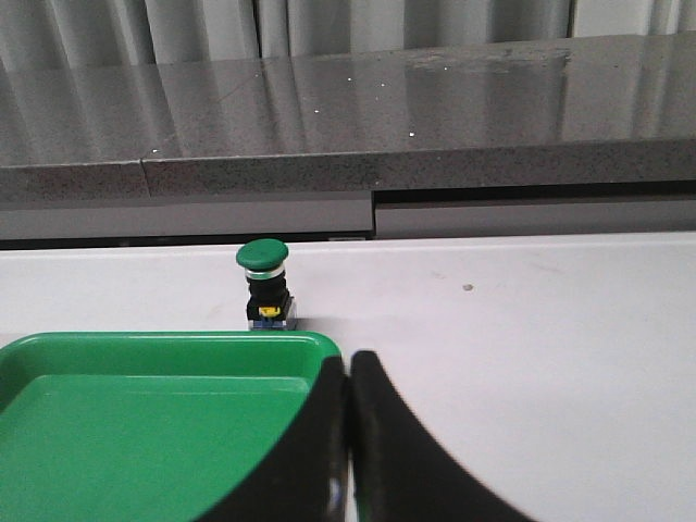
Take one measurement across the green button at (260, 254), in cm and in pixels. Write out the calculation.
Actual size: about 3.7 cm
Edges: (236, 254), (287, 254)
Apparent size = 287 - 236 = 51 px
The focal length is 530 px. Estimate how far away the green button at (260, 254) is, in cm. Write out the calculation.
Depth = focal length * actual size / apparent size = 530 * 3.7 / 51 = 38.5 cm
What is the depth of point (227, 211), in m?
0.561
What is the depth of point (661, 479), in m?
0.289
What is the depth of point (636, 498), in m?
0.280
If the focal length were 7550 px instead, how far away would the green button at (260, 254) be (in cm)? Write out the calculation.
Depth = focal length * actual size / apparent size = 7550 * 3.7 / 51 = 547.7 cm
